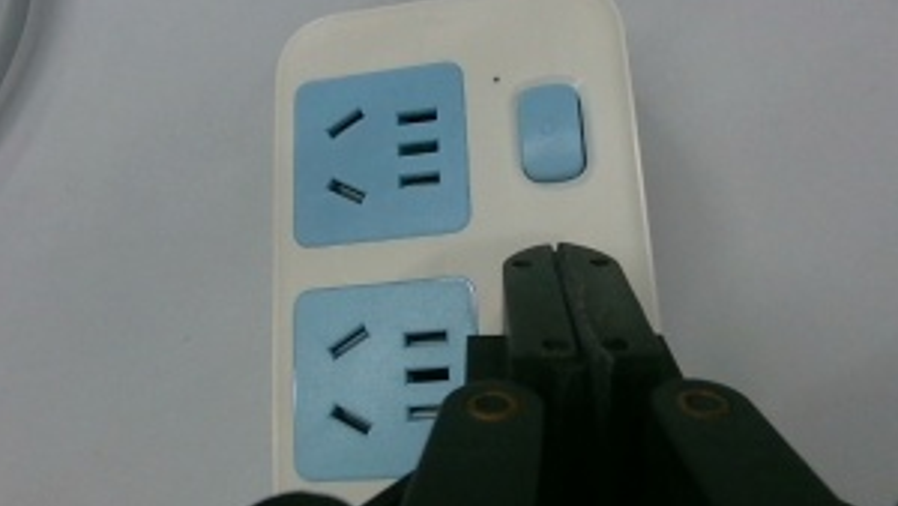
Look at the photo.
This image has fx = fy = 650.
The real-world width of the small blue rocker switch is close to 0.4 inches.
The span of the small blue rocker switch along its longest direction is 0.7 inches.
